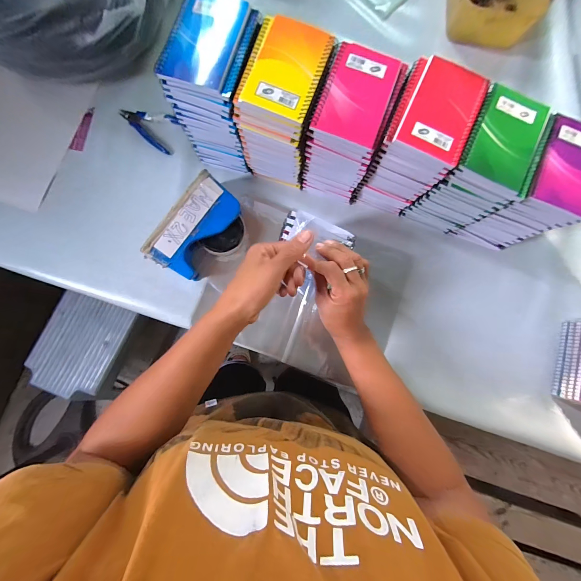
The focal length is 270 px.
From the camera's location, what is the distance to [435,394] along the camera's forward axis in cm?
49.3

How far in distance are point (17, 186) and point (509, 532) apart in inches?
70.24

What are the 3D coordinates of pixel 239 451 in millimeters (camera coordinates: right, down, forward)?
(-43, 138, 234)

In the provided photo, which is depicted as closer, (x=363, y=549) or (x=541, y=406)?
(x=363, y=549)

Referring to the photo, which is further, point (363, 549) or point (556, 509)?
point (556, 509)

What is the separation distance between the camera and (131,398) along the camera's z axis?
27.8 centimetres

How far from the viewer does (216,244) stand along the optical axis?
0.454 meters

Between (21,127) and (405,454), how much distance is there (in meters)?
0.775

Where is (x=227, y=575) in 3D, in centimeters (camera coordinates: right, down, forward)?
(-3.3, 14.9, 14.3)

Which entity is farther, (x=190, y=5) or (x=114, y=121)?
(x=114, y=121)

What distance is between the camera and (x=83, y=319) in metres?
0.852

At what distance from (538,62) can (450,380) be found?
0.656 meters

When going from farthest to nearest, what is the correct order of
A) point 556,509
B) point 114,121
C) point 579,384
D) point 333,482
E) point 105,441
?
point 556,509 > point 114,121 > point 579,384 > point 105,441 > point 333,482

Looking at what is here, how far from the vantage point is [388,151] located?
353mm

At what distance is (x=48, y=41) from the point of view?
38.3cm

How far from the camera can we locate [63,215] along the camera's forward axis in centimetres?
47.2

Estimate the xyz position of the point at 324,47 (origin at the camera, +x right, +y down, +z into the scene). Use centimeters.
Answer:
(4.2, -30.4, 34.1)

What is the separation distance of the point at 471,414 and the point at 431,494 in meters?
0.265

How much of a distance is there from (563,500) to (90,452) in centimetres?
160.9

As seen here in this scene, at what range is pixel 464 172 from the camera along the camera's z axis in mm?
348

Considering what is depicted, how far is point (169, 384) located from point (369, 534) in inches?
8.39

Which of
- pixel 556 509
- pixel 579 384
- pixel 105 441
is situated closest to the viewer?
pixel 105 441

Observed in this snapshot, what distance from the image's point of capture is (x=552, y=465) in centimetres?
104.5
